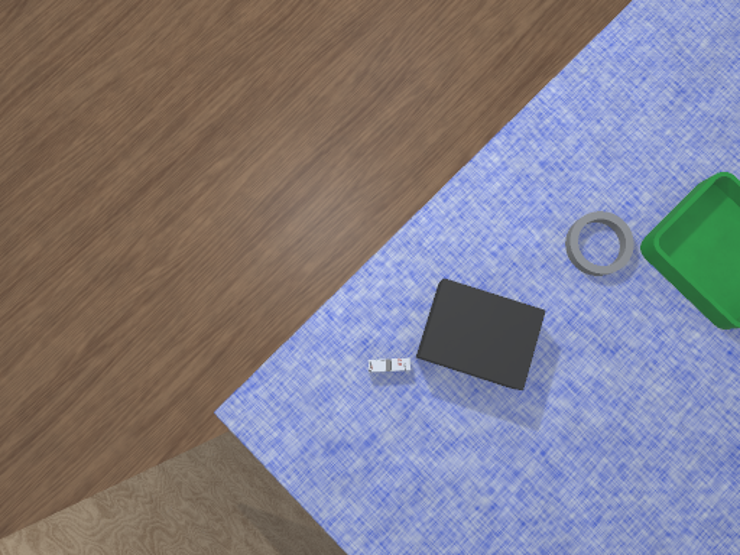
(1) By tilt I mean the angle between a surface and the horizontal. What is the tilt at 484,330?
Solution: 0 degrees
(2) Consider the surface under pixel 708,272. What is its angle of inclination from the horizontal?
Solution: 0 degrees
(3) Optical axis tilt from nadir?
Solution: 8 degrees
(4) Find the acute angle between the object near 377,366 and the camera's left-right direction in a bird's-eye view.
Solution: 3 degrees
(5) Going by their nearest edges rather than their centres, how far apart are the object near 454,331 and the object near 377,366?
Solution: 1 cm
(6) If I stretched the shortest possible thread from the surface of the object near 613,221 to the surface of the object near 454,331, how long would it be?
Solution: 10 cm
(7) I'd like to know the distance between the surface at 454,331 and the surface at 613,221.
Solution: 32 cm
